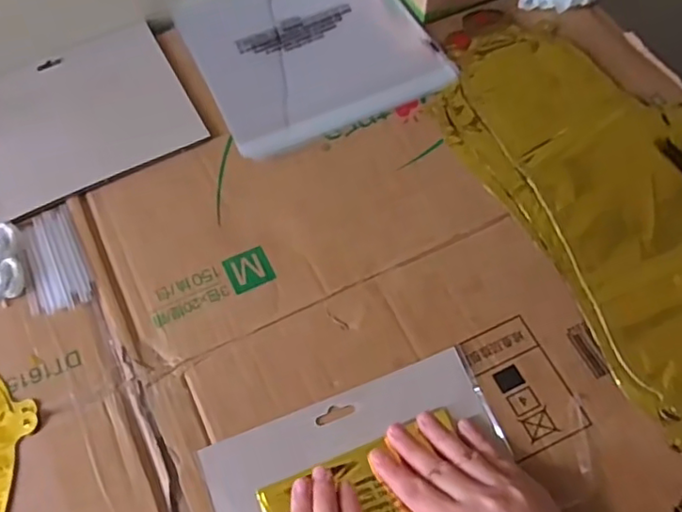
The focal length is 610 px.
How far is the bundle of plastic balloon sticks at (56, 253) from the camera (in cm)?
47.2
